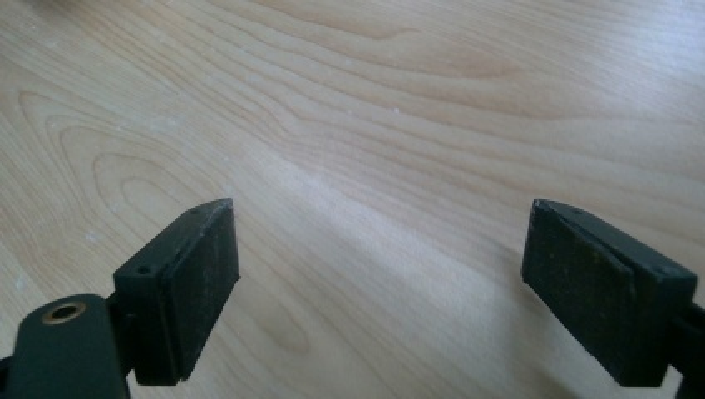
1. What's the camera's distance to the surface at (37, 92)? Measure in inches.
Roughly 7.2 in.
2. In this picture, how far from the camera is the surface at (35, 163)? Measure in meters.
Roughly 0.160 m.
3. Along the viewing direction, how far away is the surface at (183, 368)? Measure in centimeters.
It's roughly 6.8 cm from the lens.
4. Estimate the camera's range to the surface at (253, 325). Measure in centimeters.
The surface at (253, 325) sits about 11.1 cm away.
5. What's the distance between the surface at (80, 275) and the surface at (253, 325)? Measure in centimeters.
roughly 7.1 cm
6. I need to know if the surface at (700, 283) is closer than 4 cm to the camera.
no
